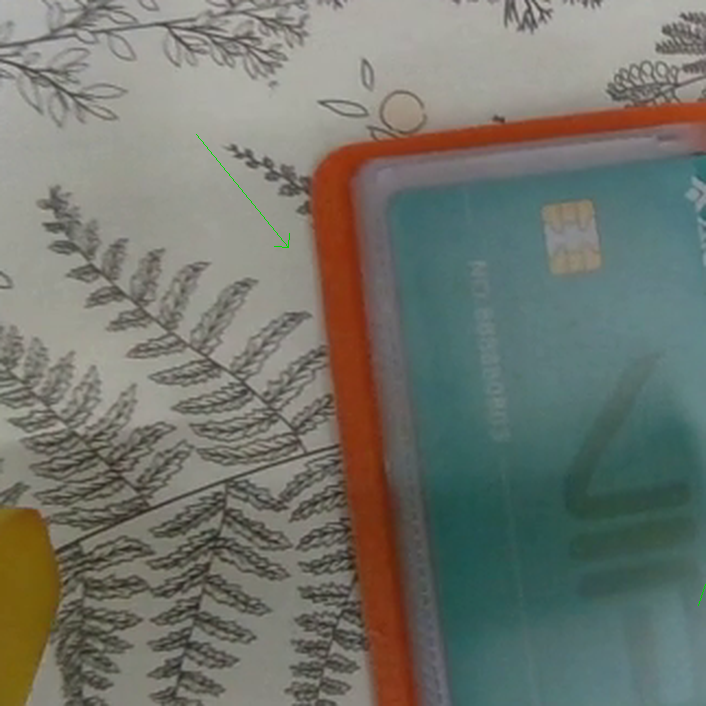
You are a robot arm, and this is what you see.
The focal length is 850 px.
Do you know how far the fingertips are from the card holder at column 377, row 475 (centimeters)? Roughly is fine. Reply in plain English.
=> Distance from the fingertips to the card holder at column 377, row 475: 4 centimeters.
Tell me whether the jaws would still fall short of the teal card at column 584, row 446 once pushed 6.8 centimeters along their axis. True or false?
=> False
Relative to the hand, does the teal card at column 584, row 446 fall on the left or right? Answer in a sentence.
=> The teal card at column 584, row 446 lies to the gripper's right.
